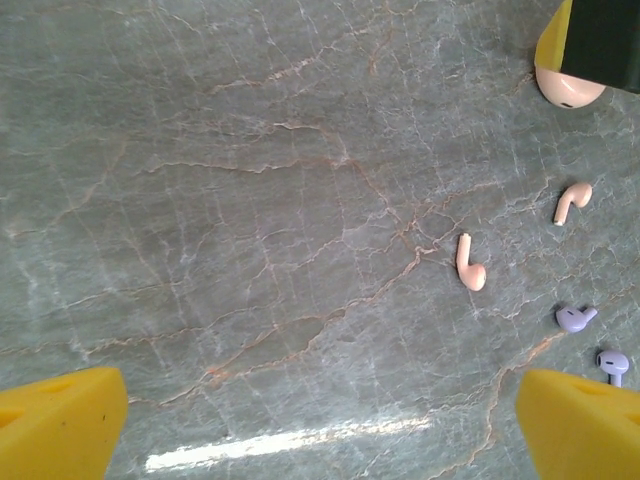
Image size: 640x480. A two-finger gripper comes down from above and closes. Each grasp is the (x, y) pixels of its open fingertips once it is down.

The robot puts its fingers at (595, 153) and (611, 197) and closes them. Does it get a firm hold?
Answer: No

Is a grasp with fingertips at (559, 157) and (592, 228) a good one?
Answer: Yes

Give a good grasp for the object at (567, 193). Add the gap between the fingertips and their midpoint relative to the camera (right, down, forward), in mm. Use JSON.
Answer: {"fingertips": [[560, 175], [578, 220]], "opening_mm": 33, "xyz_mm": [165, -28, 254]}

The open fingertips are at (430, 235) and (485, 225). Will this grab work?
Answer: No

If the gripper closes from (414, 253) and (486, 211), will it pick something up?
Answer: No

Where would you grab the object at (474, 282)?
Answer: [[439, 277], [492, 260]]

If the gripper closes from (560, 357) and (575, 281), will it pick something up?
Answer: Yes

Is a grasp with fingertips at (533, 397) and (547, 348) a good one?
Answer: No

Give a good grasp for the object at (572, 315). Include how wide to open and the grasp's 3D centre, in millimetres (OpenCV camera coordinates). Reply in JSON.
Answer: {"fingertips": [[568, 357], [575, 280]], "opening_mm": 50, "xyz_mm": [167, 51, 253]}

